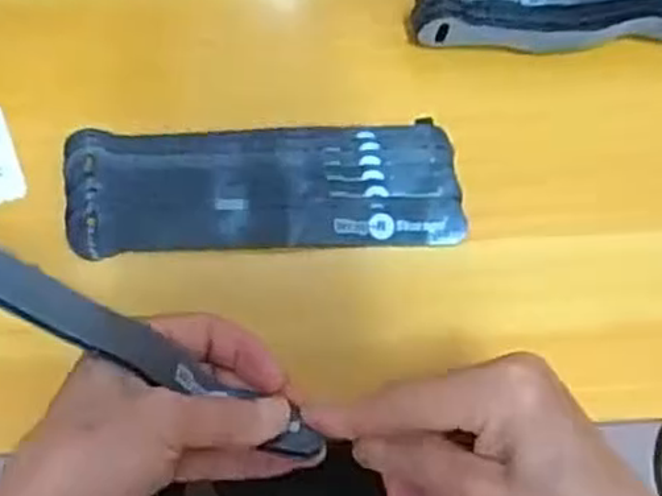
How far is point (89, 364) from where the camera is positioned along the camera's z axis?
1.032 feet

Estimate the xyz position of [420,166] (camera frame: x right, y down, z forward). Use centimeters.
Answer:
(4.6, -4.2, 46.5)

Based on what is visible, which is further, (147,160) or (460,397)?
(147,160)

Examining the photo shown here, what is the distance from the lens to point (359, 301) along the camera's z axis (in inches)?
17.87

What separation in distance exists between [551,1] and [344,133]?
5.18 inches

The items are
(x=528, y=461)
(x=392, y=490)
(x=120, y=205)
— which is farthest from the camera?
(x=120, y=205)

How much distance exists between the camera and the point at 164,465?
297 mm

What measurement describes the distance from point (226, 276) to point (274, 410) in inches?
5.12

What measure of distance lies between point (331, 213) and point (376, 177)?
0.03m

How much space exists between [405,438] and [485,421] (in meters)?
0.04

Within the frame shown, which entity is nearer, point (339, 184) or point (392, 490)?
point (392, 490)

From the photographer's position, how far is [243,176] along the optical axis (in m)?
0.46

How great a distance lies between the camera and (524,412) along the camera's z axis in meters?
0.30

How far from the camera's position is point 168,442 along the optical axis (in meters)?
0.30

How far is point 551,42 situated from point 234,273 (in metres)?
0.21

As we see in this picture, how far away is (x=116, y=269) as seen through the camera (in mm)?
436

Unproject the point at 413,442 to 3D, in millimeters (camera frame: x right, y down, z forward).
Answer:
(30, 72, 328)

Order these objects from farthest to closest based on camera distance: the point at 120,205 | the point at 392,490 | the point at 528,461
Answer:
the point at 120,205, the point at 392,490, the point at 528,461

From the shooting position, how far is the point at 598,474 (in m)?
0.30

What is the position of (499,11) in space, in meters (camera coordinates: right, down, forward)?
(0.089, -0.127, 0.480)

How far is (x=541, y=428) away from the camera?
30.0cm

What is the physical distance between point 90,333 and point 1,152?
7.44 inches

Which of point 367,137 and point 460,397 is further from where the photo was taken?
point 367,137
